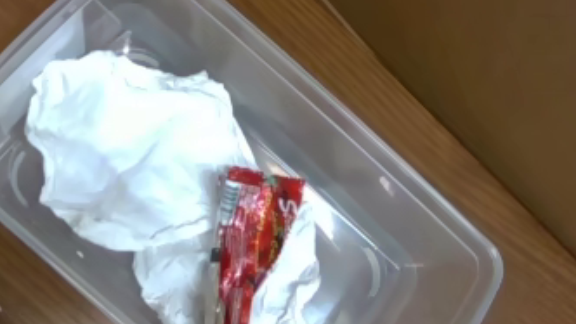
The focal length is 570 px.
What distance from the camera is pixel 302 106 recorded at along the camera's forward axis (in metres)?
0.383

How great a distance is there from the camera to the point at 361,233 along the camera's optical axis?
0.459 metres

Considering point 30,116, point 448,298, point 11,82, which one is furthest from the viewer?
point 448,298

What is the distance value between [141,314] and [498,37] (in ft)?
1.040

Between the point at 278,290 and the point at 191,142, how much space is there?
12.2 cm

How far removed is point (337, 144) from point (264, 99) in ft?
0.205

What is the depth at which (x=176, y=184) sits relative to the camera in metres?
0.394

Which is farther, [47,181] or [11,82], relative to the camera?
[47,181]

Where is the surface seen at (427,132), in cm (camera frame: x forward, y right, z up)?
(51.1, 11.8, 2.5)

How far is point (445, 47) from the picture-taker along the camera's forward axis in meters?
0.460

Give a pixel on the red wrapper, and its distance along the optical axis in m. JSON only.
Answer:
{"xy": [243, 260], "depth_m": 0.383}

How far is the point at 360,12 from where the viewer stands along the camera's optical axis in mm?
492

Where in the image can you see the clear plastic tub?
(392, 260)

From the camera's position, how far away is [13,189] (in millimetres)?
368

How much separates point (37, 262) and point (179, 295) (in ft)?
0.335

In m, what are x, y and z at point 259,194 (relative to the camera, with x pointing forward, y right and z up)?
(0.400, -0.021, -0.023)

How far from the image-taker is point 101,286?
14.94 inches

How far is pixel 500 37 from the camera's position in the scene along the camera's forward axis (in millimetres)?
423

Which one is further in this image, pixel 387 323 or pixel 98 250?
pixel 387 323
